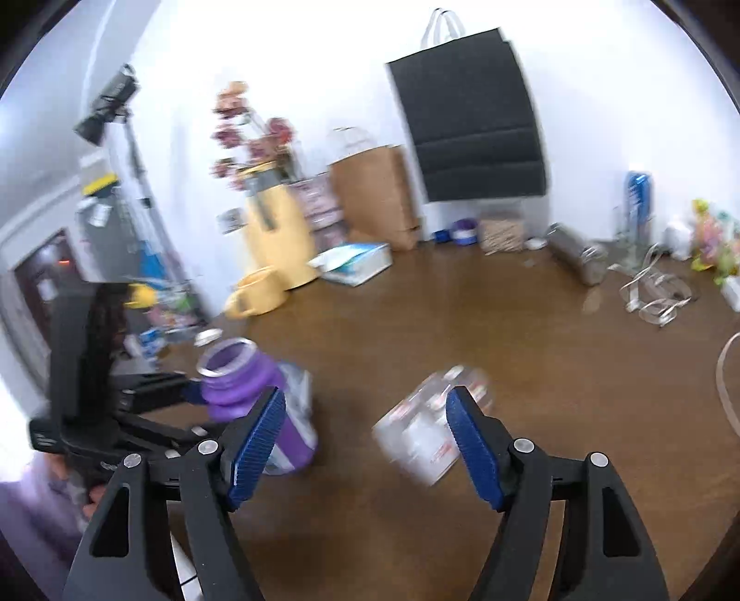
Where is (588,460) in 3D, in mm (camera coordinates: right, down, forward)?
(71, 47, 60)

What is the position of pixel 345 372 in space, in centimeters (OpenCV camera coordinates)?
(-2.8, 8.0, 36.7)

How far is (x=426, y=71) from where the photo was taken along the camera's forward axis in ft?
1.251

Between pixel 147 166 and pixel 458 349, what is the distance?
80.86 inches

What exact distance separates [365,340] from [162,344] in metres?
2.605

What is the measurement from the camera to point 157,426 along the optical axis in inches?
4.53

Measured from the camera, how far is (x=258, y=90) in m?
0.651

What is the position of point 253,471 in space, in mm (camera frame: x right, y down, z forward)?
(-35, 50, 74)

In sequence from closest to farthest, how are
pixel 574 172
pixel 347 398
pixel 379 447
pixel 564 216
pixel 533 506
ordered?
1. pixel 533 506
2. pixel 379 447
3. pixel 347 398
4. pixel 574 172
5. pixel 564 216

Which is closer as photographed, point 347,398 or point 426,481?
point 426,481

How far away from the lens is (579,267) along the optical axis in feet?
1.183

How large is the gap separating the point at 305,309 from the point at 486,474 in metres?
0.523

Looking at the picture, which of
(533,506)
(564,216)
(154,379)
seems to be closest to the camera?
(533,506)

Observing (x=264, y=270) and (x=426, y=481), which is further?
(x=264, y=270)

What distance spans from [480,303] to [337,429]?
10.86 inches

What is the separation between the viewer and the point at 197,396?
21.5 cm

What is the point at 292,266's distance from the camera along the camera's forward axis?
64.8 cm

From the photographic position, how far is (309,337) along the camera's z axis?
1.537ft

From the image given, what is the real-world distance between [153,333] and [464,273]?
2.703 m

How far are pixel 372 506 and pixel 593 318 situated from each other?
35.7cm

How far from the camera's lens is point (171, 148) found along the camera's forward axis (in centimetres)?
106.4

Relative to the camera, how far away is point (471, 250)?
58.5 cm

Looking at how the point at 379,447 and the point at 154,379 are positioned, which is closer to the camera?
the point at 154,379
